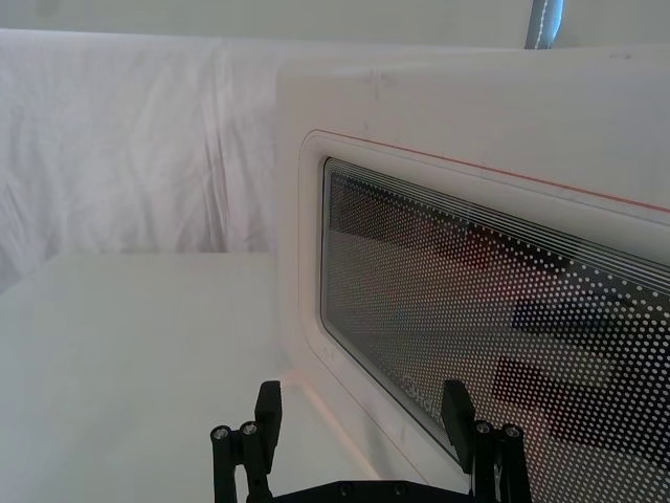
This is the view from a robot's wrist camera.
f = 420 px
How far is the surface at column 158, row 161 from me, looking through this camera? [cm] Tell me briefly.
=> The surface at column 158, row 161 sits about 63 centimetres away.
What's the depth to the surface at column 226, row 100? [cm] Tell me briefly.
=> I'd estimate 61 centimetres.
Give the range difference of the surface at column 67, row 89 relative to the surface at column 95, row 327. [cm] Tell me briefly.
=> Roughly 15 centimetres farther from the camera.
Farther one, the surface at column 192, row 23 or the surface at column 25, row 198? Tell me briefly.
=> The surface at column 192, row 23, it's more distant.
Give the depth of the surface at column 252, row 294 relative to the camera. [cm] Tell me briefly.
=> Estimated at 50 centimetres.
